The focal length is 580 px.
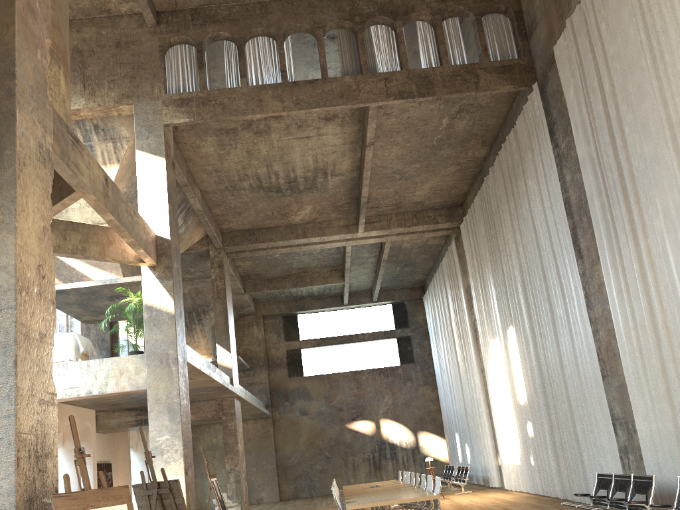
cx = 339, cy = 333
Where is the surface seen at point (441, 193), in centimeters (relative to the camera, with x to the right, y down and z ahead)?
(323, -445, 1851)

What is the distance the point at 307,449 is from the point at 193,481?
16249mm

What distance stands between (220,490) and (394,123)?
9425mm

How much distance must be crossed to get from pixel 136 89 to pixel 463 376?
1447 centimetres

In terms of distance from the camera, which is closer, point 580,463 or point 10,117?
point 10,117

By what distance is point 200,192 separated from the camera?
1654 cm

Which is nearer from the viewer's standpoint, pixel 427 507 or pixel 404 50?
pixel 427 507

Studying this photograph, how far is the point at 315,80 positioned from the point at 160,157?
3.65m

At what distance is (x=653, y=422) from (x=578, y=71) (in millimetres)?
6121

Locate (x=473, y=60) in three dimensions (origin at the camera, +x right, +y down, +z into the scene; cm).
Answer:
(377, -770, 1646)

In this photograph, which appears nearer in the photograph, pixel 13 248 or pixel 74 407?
pixel 13 248

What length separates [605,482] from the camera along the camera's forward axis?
934 cm

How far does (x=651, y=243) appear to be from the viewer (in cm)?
869

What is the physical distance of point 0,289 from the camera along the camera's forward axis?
4334mm

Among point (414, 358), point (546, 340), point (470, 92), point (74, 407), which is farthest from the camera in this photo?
point (414, 358)

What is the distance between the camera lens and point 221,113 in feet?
40.3

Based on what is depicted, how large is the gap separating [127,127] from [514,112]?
29.4 ft

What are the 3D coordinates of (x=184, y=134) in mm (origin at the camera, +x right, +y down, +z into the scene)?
(-3633, -4672, 13672)

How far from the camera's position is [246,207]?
17.8 metres

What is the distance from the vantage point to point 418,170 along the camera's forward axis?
16.8 metres

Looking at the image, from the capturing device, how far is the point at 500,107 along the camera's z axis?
46.4 ft

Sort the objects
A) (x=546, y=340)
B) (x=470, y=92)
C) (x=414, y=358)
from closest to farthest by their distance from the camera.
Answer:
(x=470, y=92) → (x=546, y=340) → (x=414, y=358)

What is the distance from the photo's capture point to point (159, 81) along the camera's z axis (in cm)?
1244
